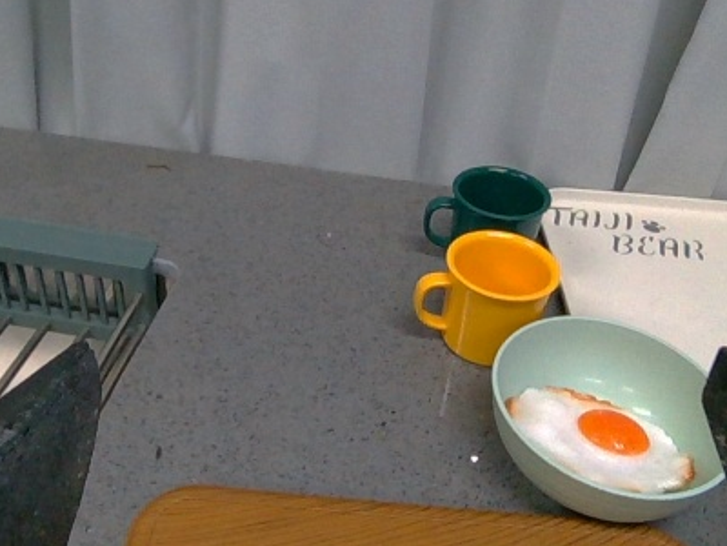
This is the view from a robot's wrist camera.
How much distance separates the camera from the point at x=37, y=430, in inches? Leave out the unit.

3.1

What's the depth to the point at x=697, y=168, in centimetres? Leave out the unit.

66.5

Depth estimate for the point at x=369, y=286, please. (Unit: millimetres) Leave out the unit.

567

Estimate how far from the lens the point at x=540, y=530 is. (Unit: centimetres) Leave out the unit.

38.7

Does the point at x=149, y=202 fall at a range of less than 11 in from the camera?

no

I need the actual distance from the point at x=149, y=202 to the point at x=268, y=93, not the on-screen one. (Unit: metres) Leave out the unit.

0.151

